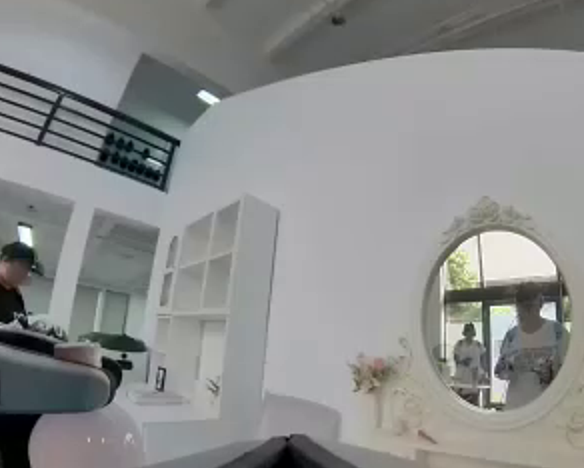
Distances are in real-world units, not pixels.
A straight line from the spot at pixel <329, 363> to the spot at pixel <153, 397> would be 1.02 m long.
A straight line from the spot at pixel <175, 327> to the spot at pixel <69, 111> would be 3.10 m long.
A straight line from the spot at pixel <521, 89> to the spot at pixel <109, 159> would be 4.02 m long.
